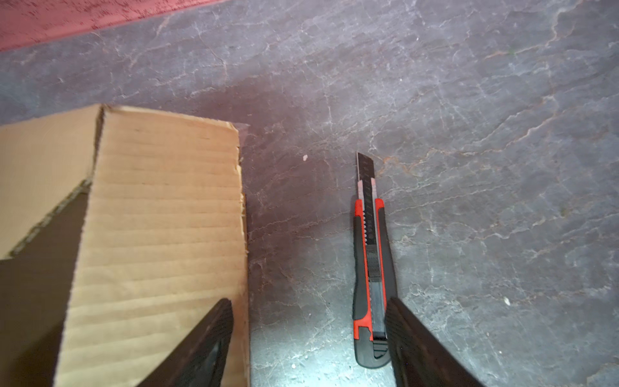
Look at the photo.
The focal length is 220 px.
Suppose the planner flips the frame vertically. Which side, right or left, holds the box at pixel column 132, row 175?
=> Left
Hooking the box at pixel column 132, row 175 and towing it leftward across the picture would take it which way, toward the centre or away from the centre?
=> Away from the centre
